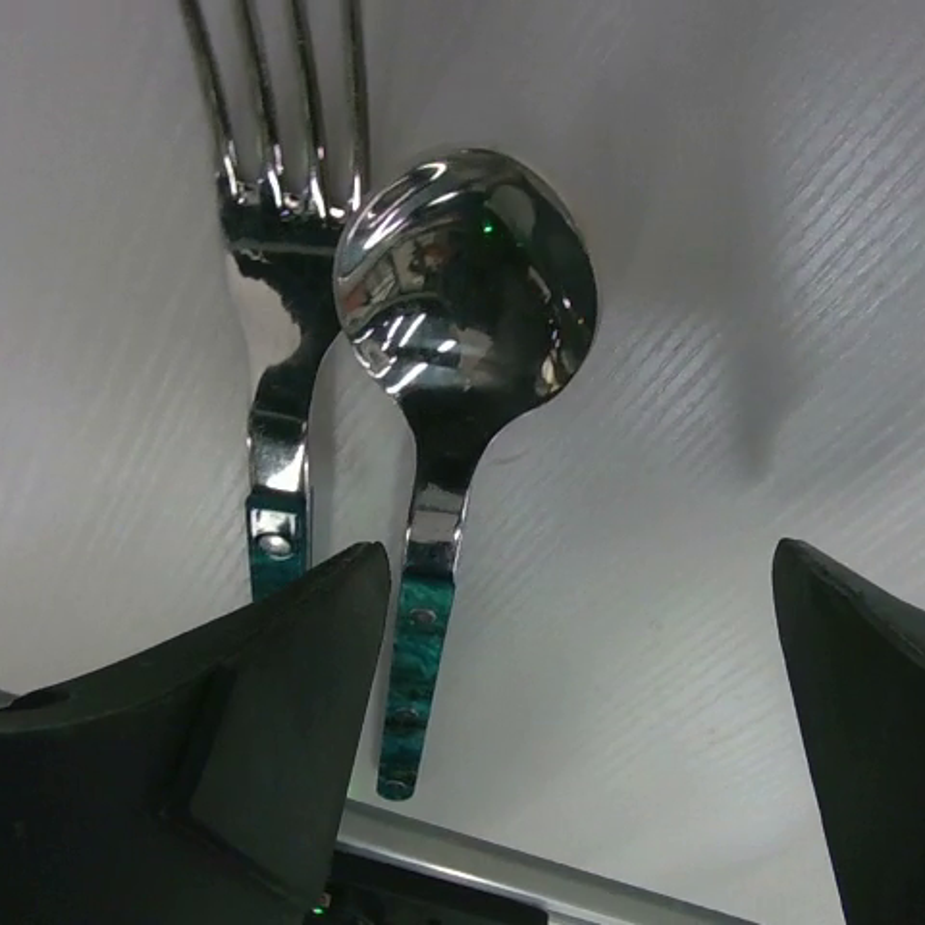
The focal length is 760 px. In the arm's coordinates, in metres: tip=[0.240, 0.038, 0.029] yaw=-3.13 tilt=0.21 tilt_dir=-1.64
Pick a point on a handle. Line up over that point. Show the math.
Handle: pixel (422, 611)
Where the gripper would land: (576, 507)
Gap right in the image: about -0.036 m
Gap up in the image: about -0.025 m
Image right, in the arm's axes = (cos(yaw), sin(yaw)) = (cos(-3.13), sin(-3.13)) = (-1.000, -0.012)
Image up, in the arm's axes = (-sin(yaw), cos(yaw)) = (0.012, -1.000)
Move = gap right * image right + gap up * image up = -0.036 * (-1.000, -0.012) + (-0.025) * (0.012, -1.000) = (0.036, 0.025) m
Target = tip + move = (0.240, 0.038) + (0.036, 0.025) = (0.276, 0.063) m
Length of the move = sqrt(0.036^2 + 0.025^2) = 0.044 m
Lined up before moving (within 0.02 m)? 0.044 >= 0.02, so no
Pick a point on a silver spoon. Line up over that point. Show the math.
Silver spoon: pixel (467, 290)
Where the gripper would land: (576, 507)
Gap right in the image: about -0.016 m
Gap up in the image: about 0.055 m
Image right, in the arm's axes = (cos(yaw), sin(yaw)) = (cos(-3.13), sin(-3.13)) = (-1.000, -0.012)
Image up, in the arm's axes = (-sin(yaw), cos(yaw)) = (0.012, -1.000)
Move = gap right * image right + gap up * image up = -0.016 * (-1.000, -0.012) + 0.055 * (0.012, -1.000) = (0.017, -0.055) m
Target = tip + move = (0.240, 0.038) + (0.017, -0.055) = (0.257, -0.017) m
Length of the move = sqrt(0.017^2 + (-0.055)^2) = 0.058 m
Lined up before moving (within 0.02 m)? 0.058 >= 0.02, so no
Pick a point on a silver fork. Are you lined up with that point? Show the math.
Silver fork: pixel (282, 232)
Where the gripper would land: (576, 507)
Gap right in the image: about -0.046 m
Gap up in the image: about 0.064 m
Image right, in the arm's axes = (cos(yaw), sin(yaw)) = (cos(-3.13), sin(-3.13)) = (-1.000, -0.012)
Image up, in the arm's axes = (-sin(yaw), cos(yaw)) = (0.012, -1.000)
Move = gap right * image right + gap up * image up = -0.046 * (-1.000, -0.012) + 0.064 * (0.012, -1.000) = (0.047, -0.063) m
Target = tip + move = (0.240, 0.038) + (0.047, -0.063) = (0.287, -0.025) m
Length of the move = sqrt(0.047^2 + (-0.063)^2) = 0.079 m
Lined up (within 0.02 m)? 0.079 >= 0.02, so no
